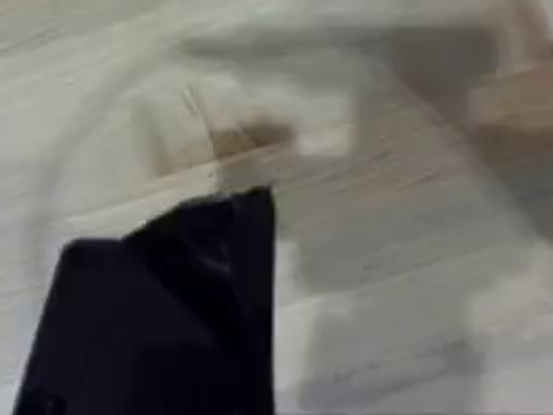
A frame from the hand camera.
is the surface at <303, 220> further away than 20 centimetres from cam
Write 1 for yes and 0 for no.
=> 1
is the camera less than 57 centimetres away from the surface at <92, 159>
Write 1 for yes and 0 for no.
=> 1
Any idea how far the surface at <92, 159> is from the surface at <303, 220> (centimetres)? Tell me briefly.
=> About 12.5 centimetres.
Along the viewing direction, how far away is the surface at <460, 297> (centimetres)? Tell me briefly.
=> Depth: 43.7 centimetres.
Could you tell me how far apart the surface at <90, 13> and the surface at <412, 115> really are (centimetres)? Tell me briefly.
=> roughly 19.1 centimetres
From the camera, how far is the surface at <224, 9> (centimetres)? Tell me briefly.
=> About 42.3 centimetres from the camera.
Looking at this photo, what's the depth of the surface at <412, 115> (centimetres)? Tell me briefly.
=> It's 42.7 centimetres away.
